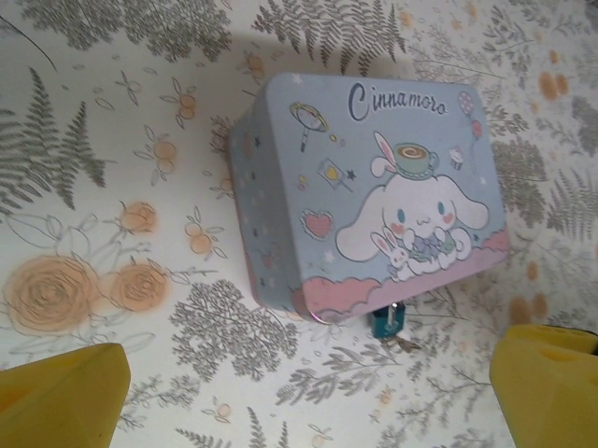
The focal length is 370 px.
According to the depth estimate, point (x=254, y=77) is 10.2 inches from the camera.
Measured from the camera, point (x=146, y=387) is 7.9 inches away.
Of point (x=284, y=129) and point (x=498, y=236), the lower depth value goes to point (x=284, y=129).
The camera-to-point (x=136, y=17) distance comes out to 8.8 inches.
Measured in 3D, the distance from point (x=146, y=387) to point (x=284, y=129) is 6.3 inches.
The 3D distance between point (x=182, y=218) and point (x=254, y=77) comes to 4.6 inches.
